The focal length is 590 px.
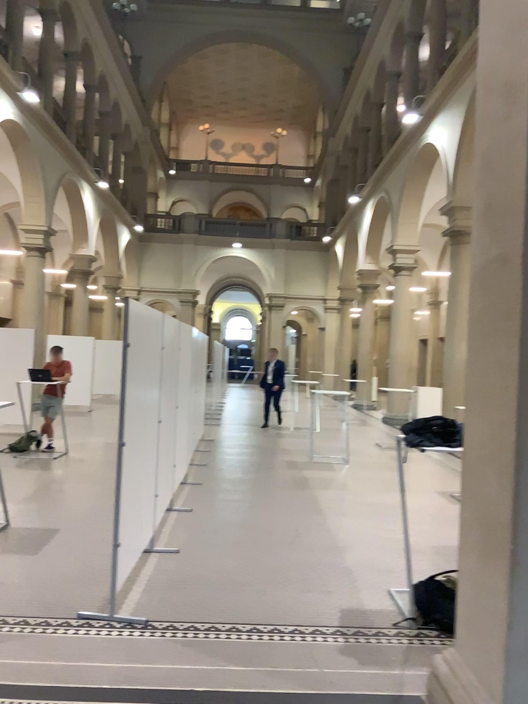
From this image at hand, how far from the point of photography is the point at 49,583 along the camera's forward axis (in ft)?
13.0

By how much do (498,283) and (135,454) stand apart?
2620 mm

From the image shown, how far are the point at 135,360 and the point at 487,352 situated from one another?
2.21m

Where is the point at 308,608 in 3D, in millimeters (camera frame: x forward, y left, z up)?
(3717, -286, -1670)

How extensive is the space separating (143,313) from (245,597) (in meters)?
1.99

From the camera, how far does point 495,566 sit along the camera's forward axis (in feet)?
7.71

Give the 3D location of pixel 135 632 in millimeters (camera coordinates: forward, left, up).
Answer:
(3326, 727, -1635)

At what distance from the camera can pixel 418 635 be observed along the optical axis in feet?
11.1

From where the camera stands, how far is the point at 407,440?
3.64m

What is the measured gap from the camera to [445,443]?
3.58 meters

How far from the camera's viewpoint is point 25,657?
3018 millimetres

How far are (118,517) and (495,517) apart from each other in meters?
2.25

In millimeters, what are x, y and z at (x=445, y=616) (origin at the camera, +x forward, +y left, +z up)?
(3504, -1091, -1624)

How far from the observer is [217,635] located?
3.33 metres

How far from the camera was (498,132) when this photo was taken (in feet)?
8.34

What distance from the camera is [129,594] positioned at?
3.85 m

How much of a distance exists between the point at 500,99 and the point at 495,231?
586mm
